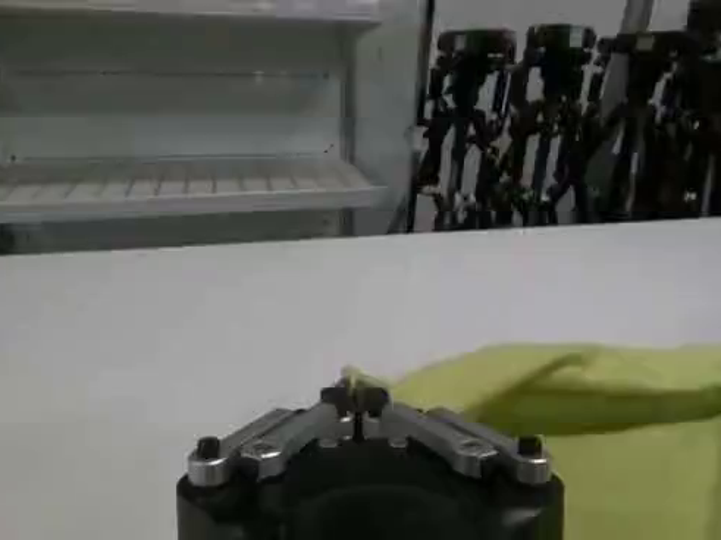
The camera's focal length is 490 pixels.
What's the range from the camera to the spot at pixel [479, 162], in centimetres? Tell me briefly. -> The spot at pixel [479, 162] is at a depth of 112.9 centimetres.
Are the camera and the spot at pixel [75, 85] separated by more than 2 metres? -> no
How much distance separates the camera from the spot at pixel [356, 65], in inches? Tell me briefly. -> In this image, the depth of the spot at pixel [356, 65] is roughly 47.9 inches.
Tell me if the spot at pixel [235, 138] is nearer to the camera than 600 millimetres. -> no
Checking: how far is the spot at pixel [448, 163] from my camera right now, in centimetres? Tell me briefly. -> The spot at pixel [448, 163] is at a depth of 120.4 centimetres.
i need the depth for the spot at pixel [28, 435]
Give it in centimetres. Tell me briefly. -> Relative to the camera, the spot at pixel [28, 435] sits at a depth of 25.8 centimetres.
